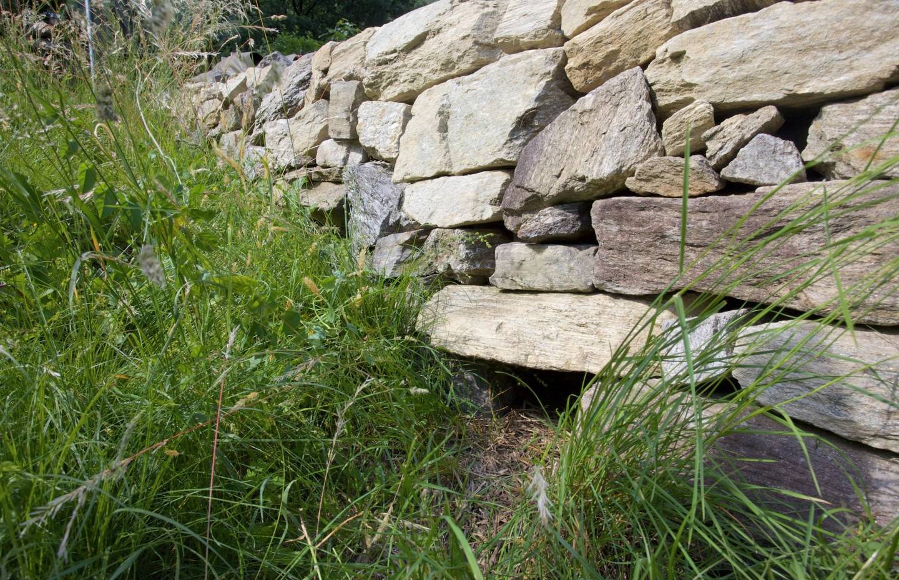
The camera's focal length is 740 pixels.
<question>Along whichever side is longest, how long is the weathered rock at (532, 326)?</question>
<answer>0.55 metres.</answer>
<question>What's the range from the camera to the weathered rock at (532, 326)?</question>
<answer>1.70 metres.</answer>
